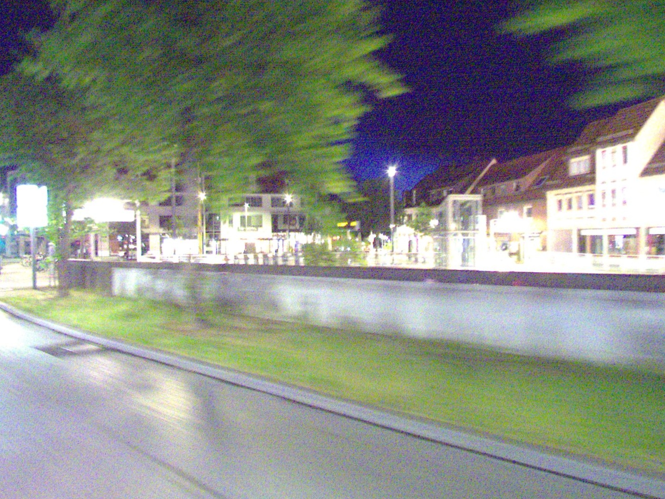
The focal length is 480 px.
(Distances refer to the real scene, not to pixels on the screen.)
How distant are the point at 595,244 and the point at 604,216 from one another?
6306 millimetres

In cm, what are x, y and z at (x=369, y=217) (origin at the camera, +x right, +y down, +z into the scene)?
(415, -355, 5505)

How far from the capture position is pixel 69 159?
12629mm

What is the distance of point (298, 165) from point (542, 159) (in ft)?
151

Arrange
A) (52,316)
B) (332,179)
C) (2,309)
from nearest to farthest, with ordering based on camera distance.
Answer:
(332,179)
(52,316)
(2,309)

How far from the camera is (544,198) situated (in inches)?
1708

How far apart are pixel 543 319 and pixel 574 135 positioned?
1601 inches

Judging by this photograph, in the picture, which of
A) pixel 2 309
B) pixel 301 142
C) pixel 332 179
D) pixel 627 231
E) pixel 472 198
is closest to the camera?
pixel 301 142

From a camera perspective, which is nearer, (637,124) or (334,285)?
(334,285)

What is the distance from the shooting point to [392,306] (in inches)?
291

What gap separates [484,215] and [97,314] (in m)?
31.2

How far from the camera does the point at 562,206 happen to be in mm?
41475

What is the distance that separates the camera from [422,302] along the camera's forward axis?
7.09 m

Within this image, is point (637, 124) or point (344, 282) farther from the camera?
point (637, 124)

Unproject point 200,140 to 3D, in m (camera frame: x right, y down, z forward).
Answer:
(-2.20, -1.77, 7.79)

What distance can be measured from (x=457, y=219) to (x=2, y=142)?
25878mm

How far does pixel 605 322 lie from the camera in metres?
5.74

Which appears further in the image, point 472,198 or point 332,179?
point 472,198

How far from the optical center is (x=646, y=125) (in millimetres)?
34042

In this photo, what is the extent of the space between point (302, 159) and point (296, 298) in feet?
8.88

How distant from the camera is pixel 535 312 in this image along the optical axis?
20.2ft

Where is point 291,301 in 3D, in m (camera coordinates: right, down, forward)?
(-0.77, 0.92, 8.71)

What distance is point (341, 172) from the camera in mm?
7959
